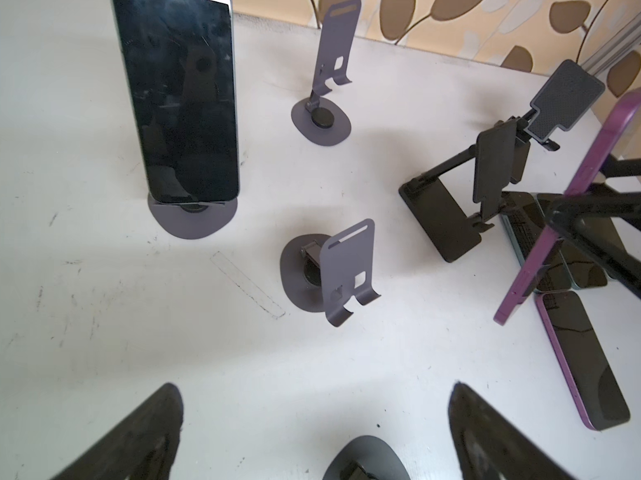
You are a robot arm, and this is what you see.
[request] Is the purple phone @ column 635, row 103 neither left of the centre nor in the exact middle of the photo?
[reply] yes
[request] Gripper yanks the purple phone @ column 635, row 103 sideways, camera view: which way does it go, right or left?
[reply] left
